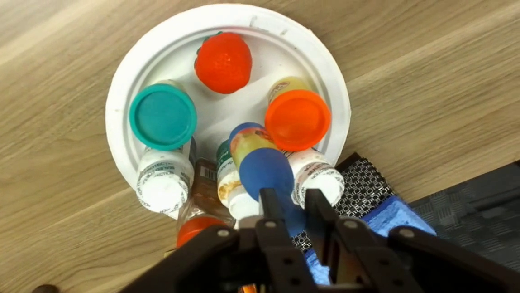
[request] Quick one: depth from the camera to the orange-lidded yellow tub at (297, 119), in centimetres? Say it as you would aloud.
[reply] twenty-six centimetres
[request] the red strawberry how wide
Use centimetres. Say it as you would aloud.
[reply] four centimetres
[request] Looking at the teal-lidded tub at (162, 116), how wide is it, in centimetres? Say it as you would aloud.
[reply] five centimetres
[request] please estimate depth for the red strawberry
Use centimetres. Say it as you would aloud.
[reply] twenty-five centimetres
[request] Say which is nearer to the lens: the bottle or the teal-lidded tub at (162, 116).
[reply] the bottle
